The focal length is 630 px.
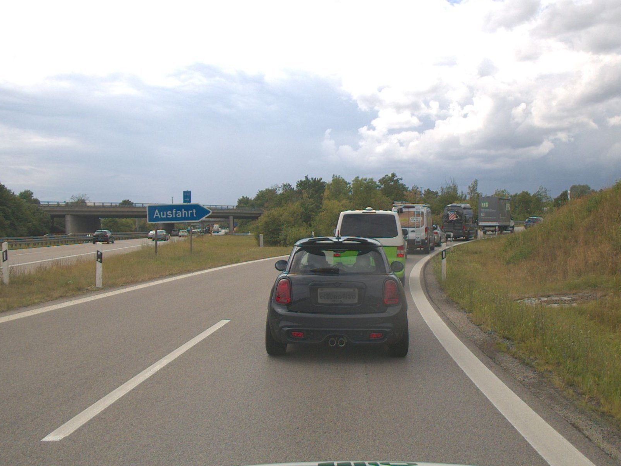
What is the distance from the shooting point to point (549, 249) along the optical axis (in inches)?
894

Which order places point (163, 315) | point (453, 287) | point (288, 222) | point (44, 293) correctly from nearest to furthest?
point (163, 315)
point (44, 293)
point (453, 287)
point (288, 222)

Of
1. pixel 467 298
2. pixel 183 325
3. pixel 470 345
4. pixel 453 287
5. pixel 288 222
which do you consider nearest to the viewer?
pixel 470 345

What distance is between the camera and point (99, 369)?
700cm

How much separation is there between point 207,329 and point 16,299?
564cm

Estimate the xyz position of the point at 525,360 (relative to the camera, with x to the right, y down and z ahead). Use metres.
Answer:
(2.66, 1.50, 7.66)

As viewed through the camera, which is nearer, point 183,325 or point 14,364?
point 14,364

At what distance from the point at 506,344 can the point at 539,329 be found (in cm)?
68

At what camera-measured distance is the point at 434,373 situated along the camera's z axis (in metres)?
6.79

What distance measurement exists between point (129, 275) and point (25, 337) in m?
11.3

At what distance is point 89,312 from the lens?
1140cm

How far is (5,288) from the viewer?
50.6 feet

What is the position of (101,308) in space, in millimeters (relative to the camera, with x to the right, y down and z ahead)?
(-3960, 1351, 12029)

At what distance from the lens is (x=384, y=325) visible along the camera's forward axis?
23.5 ft

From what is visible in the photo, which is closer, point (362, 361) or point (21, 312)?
point (362, 361)

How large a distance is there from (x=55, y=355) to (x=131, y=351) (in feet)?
2.95

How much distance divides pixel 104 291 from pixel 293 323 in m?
9.02

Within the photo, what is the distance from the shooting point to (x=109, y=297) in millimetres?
13676

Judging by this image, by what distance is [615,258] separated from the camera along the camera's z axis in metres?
15.7

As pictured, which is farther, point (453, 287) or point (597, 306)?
point (453, 287)

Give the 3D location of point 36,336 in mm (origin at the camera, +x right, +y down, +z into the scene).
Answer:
(-3815, 1378, 8884)

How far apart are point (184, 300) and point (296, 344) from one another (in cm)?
653

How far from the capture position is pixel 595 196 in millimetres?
24459
